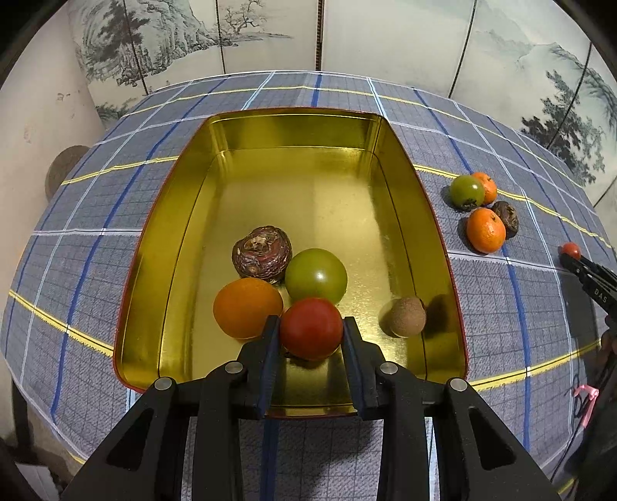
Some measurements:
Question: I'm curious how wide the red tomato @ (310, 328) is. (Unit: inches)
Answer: Maybe 1.1 in.

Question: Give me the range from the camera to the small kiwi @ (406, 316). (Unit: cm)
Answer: The camera is 12.3 cm from the small kiwi @ (406, 316).

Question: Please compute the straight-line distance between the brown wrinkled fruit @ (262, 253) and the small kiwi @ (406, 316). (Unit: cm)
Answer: 9.2 cm or so.

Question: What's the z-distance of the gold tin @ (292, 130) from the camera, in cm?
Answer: 21.0 cm or so.

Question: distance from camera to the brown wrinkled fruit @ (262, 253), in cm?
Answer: Around 13.9 cm.

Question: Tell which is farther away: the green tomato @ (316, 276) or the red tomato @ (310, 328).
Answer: Looks like the green tomato.

